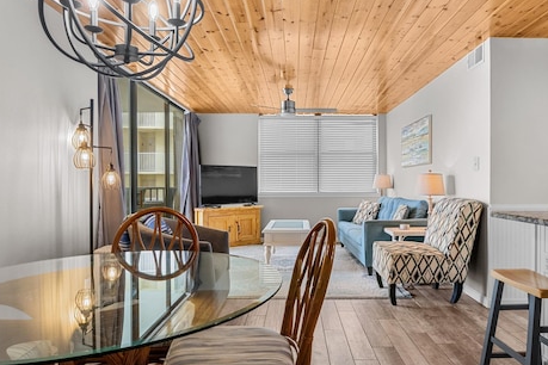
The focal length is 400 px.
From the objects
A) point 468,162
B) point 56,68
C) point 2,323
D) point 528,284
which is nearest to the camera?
point 2,323

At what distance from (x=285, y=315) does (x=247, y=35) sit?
2.57 meters

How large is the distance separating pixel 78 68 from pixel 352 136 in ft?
16.7

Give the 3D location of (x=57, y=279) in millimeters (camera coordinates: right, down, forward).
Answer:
(-861, 392, 1665)

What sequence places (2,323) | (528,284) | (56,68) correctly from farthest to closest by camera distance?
(56,68)
(528,284)
(2,323)

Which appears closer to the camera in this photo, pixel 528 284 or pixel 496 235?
pixel 528 284

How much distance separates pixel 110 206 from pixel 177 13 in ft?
8.59

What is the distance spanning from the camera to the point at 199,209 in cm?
633

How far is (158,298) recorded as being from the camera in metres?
1.36

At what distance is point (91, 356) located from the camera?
0.93 metres

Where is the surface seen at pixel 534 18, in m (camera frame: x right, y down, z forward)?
(1.98, -1.25, 2.91)

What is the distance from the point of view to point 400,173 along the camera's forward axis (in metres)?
6.24

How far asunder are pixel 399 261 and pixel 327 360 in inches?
51.7

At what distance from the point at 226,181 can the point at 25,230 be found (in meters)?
4.31

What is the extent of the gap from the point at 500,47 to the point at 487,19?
1.57ft

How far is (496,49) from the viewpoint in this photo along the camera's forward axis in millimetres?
3329

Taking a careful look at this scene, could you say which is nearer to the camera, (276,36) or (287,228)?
(276,36)

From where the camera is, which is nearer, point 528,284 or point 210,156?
point 528,284

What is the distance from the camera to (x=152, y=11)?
5.22 feet

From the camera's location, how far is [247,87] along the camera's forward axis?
5.32 metres

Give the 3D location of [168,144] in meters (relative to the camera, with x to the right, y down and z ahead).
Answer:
(-1.58, -0.57, 6.24)

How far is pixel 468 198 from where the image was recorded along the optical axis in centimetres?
378

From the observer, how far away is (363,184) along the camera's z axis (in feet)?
24.1
